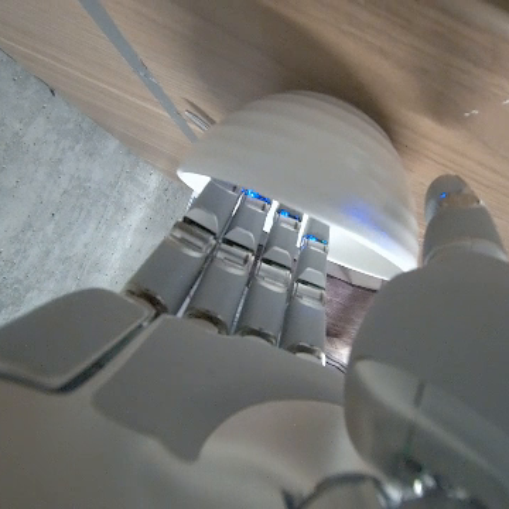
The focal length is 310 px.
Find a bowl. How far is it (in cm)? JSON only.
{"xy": [300, 168], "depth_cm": 11.6}
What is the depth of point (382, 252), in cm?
12.7
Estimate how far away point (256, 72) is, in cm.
17.0
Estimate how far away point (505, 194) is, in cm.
17.9
